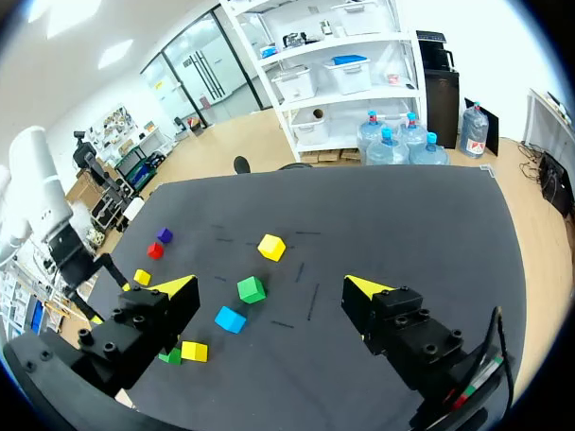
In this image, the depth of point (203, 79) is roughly two hundred ninety centimetres.
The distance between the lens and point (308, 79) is one hundred seventeen centimetres.
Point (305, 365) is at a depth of twenty-one centimetres.
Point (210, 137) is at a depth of three hundred forty-seven centimetres.
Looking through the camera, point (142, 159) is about three hundred sixty-two centimetres away.
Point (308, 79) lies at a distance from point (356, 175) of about one hundred sixteen centimetres.
